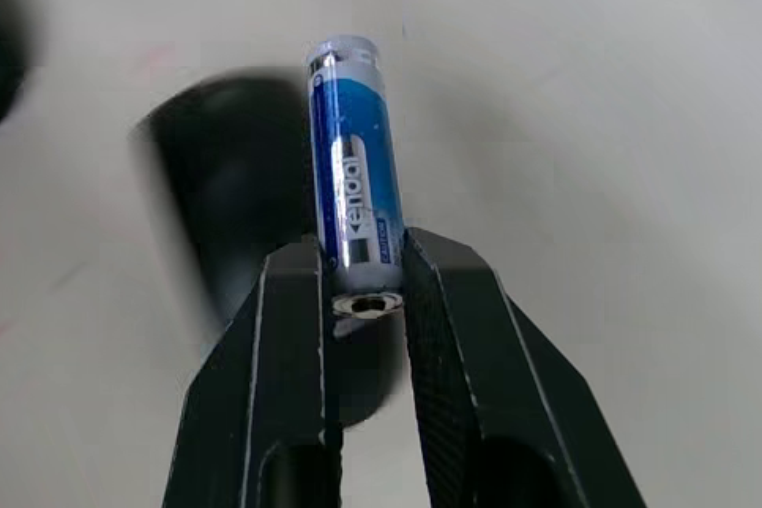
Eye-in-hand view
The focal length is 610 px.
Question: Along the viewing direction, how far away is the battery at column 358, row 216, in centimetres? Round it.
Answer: 10 cm

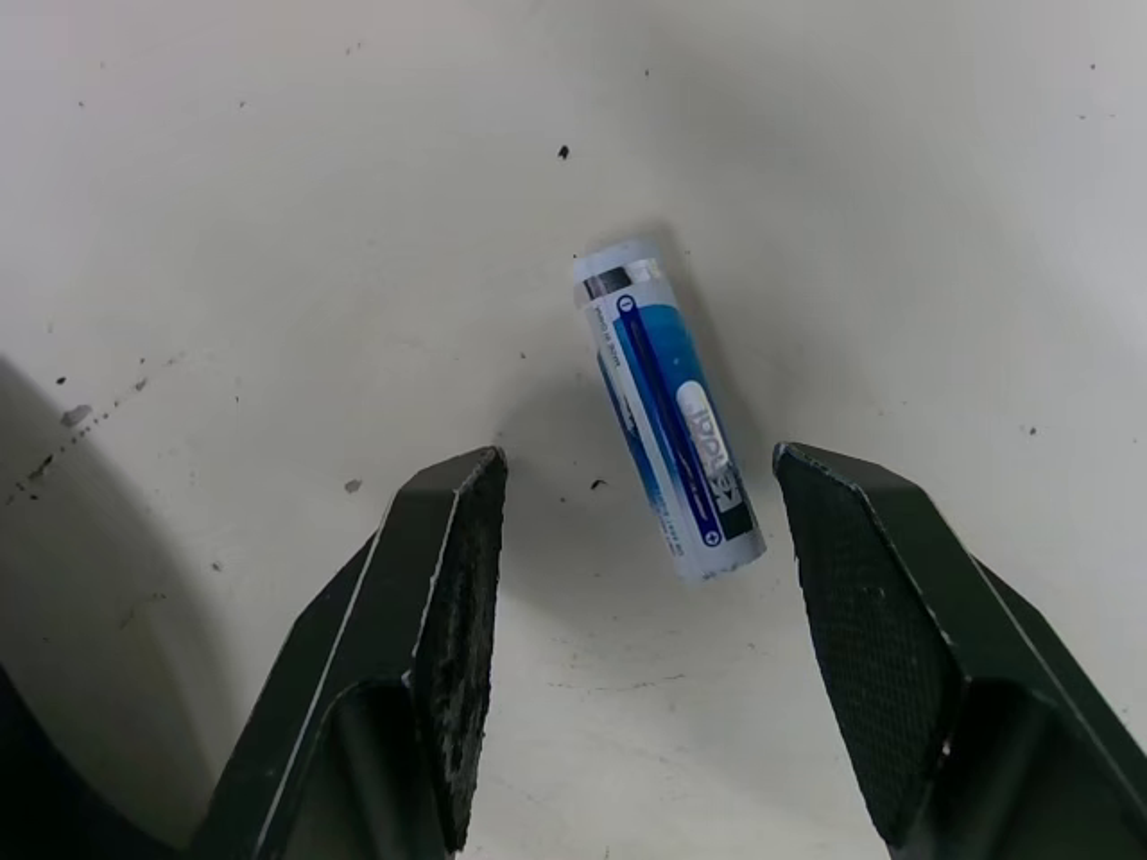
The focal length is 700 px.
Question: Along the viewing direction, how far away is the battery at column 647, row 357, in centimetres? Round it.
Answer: 10 cm

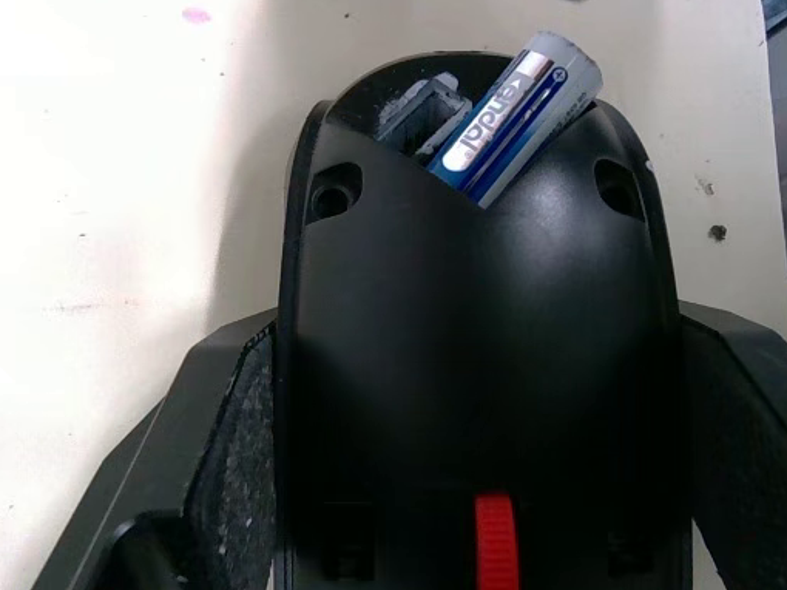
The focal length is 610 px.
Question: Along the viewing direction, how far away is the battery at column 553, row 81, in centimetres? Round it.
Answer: 9 cm

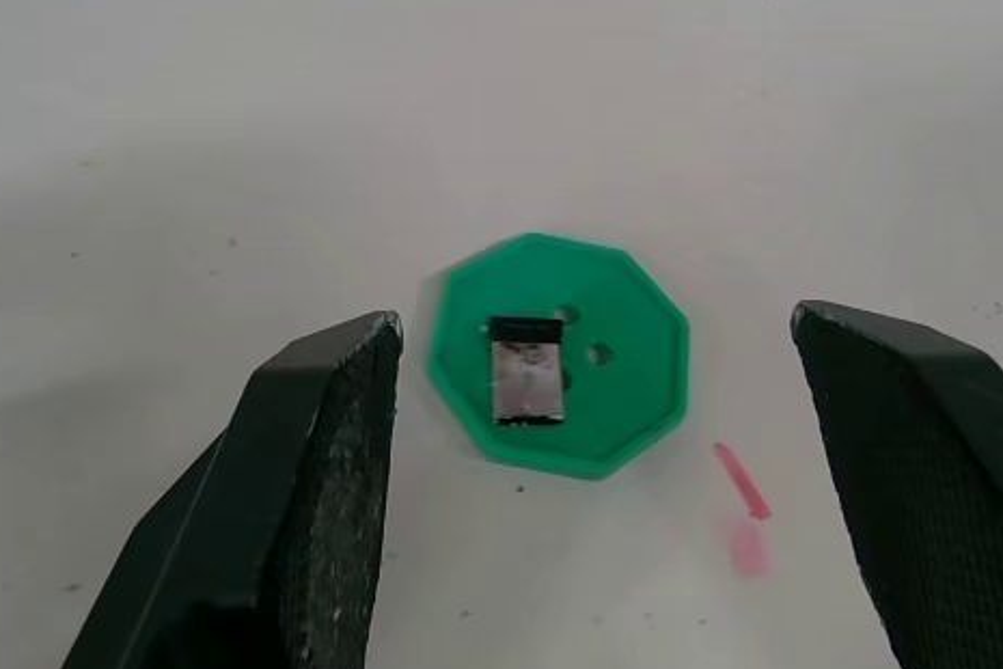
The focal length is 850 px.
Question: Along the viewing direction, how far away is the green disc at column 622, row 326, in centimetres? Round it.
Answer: 15 cm

